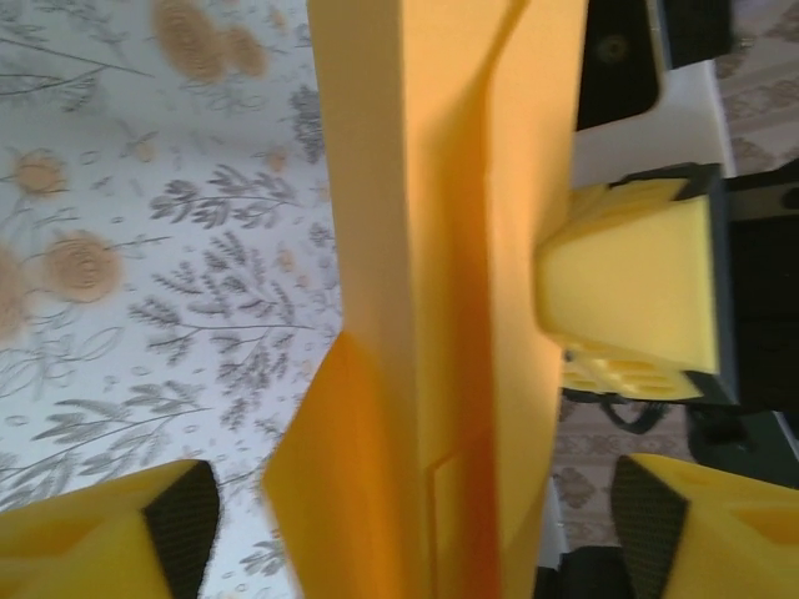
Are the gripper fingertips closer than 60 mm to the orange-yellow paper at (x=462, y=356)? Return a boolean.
True
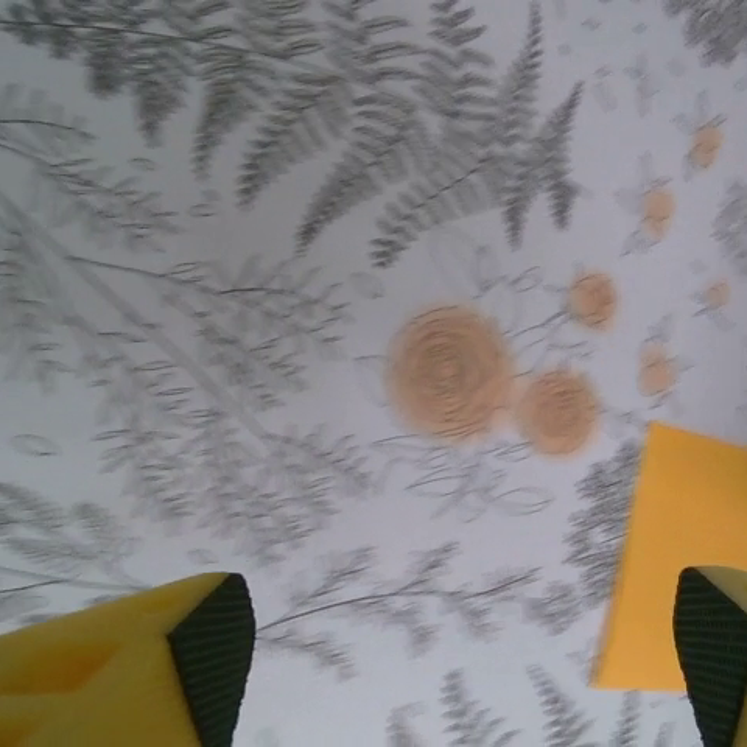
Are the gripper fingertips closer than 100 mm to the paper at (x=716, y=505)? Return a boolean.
False
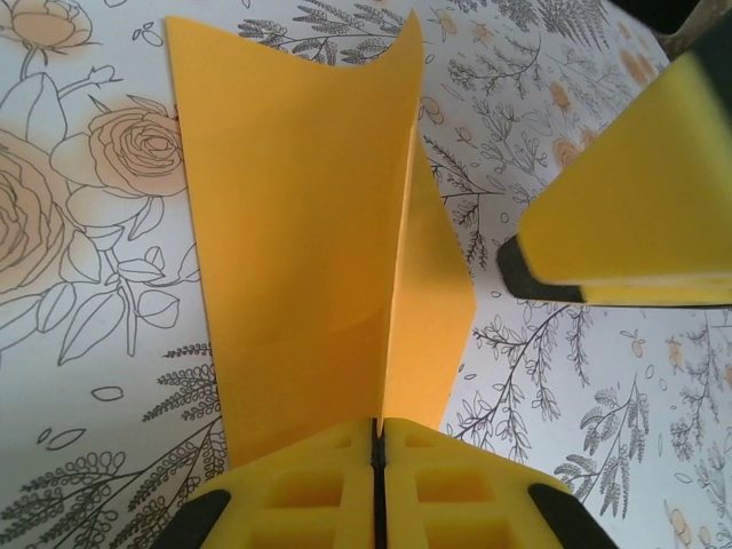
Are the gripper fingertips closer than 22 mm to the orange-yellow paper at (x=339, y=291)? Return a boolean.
False
